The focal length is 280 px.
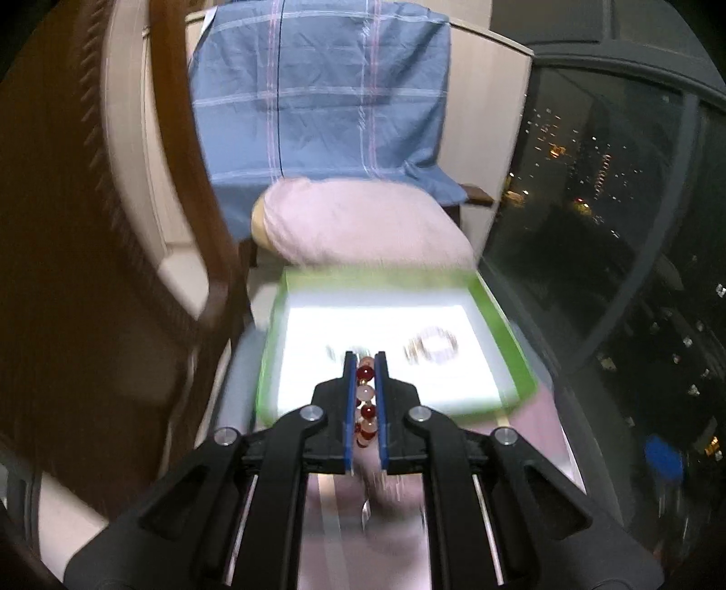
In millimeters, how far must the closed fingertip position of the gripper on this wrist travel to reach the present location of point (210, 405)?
177

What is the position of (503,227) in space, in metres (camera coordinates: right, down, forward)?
(0.646, -0.280, 1.141)

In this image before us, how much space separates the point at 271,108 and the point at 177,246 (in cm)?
79.1

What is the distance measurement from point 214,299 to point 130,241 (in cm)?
13.6

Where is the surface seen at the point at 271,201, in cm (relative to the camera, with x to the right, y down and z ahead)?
(-16.4, -15.6, 46.6)

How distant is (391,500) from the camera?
203 mm

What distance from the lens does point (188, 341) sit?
19.8 cm

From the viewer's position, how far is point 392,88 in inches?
30.39

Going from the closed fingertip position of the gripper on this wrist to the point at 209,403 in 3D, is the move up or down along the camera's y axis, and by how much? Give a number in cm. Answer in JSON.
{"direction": "down", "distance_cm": 7.0}

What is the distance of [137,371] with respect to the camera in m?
0.133

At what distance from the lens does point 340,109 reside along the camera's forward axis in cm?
79.6

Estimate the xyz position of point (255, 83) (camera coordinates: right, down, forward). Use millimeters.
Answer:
(-352, -671, 683)

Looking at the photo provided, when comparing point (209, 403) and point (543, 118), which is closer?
point (209, 403)

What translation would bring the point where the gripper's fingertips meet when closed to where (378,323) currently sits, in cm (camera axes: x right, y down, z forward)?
(2.2, 1.5, 25.5)

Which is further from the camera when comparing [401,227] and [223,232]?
[401,227]

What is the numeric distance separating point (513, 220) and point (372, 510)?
1197 mm

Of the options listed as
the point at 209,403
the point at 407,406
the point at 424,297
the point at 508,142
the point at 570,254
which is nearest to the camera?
the point at 407,406

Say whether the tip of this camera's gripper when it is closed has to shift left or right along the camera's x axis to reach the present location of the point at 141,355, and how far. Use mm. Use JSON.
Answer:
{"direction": "left", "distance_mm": 149}

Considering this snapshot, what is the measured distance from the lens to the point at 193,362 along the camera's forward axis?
0.198m

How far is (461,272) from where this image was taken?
37.9cm

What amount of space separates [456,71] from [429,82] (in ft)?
0.444

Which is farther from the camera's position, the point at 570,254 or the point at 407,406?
the point at 570,254

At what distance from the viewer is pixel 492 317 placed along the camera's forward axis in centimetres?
33.7

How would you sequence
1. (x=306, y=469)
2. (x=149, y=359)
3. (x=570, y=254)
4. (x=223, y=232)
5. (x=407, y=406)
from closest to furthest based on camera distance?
1. (x=306, y=469)
2. (x=407, y=406)
3. (x=149, y=359)
4. (x=223, y=232)
5. (x=570, y=254)

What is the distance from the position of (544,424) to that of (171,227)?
4.584ft

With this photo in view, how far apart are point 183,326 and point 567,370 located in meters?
0.985

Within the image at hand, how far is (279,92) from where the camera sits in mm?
720
